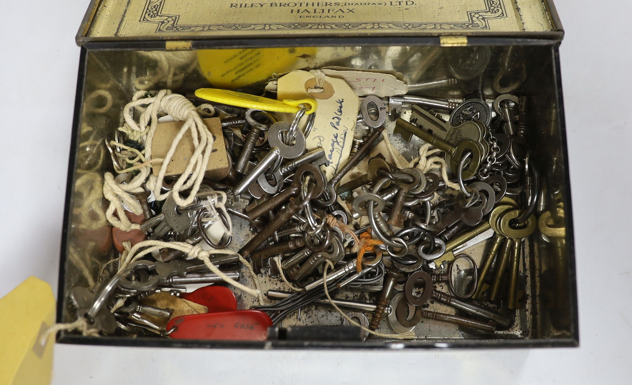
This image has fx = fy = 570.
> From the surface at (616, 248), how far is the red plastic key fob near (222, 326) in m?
0.209
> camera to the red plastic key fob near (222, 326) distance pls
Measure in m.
0.271
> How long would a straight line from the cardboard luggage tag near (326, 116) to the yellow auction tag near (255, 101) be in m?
0.041
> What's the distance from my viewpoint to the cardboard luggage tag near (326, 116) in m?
0.297
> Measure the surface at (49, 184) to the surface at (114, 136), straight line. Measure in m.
0.050
